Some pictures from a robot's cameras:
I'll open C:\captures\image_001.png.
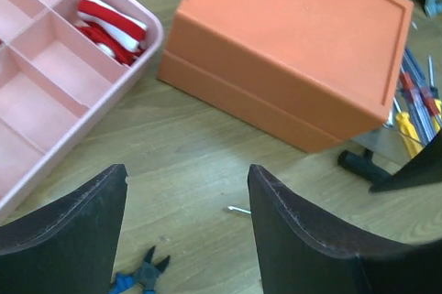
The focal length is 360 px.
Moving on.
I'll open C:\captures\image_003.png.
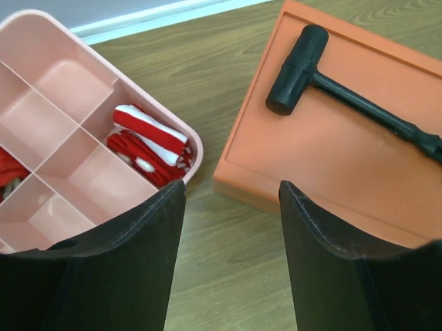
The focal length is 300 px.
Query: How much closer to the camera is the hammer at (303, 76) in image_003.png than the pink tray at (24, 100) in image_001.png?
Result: 19.5 centimetres
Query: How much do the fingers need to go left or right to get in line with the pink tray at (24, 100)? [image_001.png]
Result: left: 19.7 centimetres
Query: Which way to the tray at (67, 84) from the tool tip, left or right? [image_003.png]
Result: left
